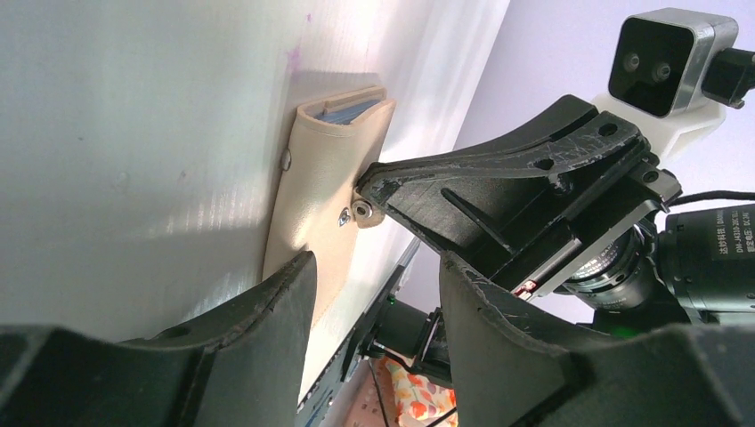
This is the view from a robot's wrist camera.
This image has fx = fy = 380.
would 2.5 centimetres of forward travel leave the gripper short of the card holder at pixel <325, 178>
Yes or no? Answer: No
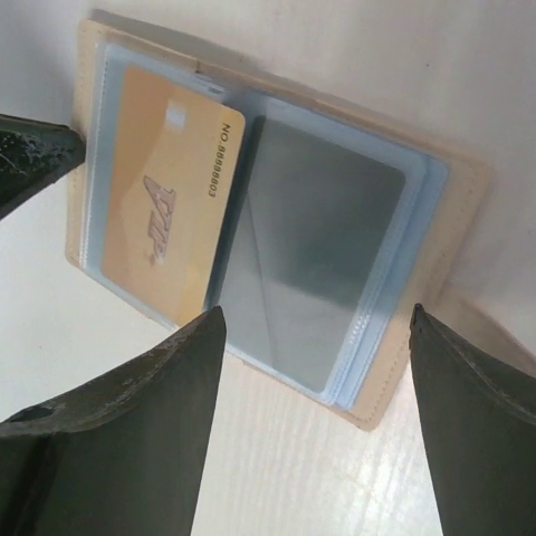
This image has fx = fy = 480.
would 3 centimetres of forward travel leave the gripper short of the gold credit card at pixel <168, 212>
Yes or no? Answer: Yes
